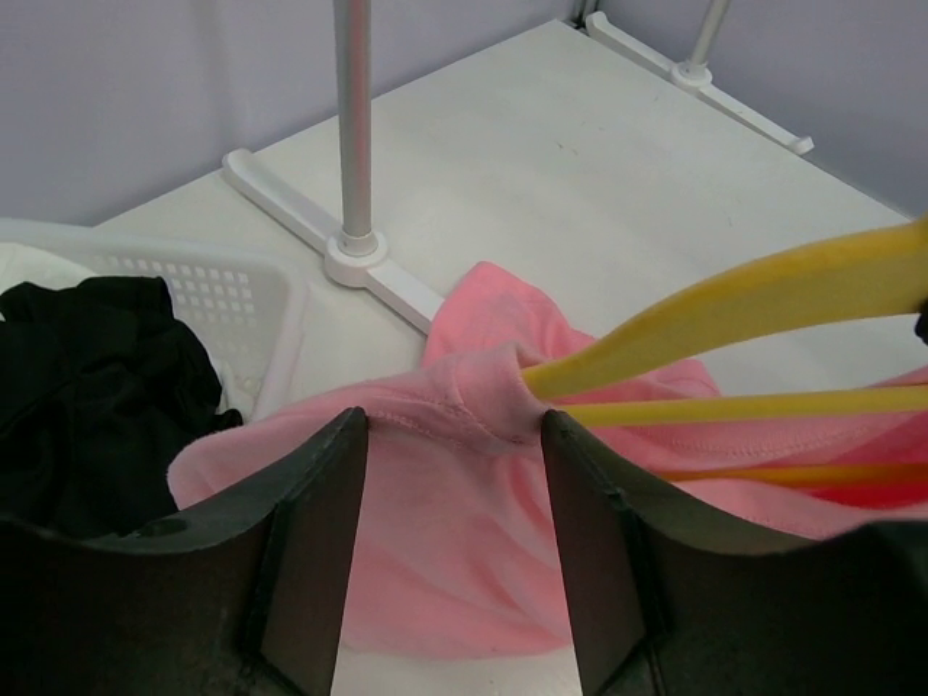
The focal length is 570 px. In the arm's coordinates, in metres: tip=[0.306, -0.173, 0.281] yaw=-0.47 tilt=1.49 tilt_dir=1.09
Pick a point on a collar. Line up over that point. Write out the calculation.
Collar: at (493, 399)
Spot straight below the gripper: (450, 491)
Error right in the image ≈ 0.010 m
Error up in the image ≈ 0.009 m
Image right, in the arm's axes = (cos(yaw), sin(yaw)) = (cos(-0.47), sin(-0.47)) = (0.892, -0.453)
Image up, in the arm's axes = (-sin(yaw), cos(yaw)) = (0.453, 0.892)
Move = error right × image right + error up × image up = 0.010 × (0.892, -0.453) + 0.009 × (0.453, 0.892) = (0.013, 0.003) m
New position = tip + move = (0.306, -0.173) + (0.013, 0.003) = (0.319, -0.170) m
Length of the move = √(0.013² + 0.003²) = 0.013 m
Lined up to begin with (within 0.02 m)? 0.013 < 0.02, so yes
